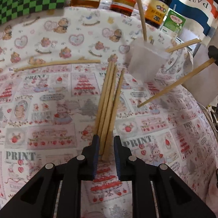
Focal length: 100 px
Measured point to point, the printed tablecloth located at (39,117) and the spot at pixel (123,138) are 13 centimeters apart.
Measured point to point, the spot at pixel (75,84) and the spot at pixel (44,128) are 10 centimeters apart.
Measured point to point, the spot at pixel (138,161) and the spot at pixel (91,154) are 4 centimeters apart.
Measured point to point, the spot at pixel (179,131) and the spot at pixel (130,127) are 13 centimeters apart.
Of the printed tablecloth located at (39,117) and the spot at pixel (130,127), the more distant from the viewpoint is the spot at pixel (130,127).
The depth of the spot at pixel (91,154) is 8 centimeters.
Of the spot at pixel (138,161) and the spot at pixel (44,128), the camera is closer to the spot at pixel (138,161).
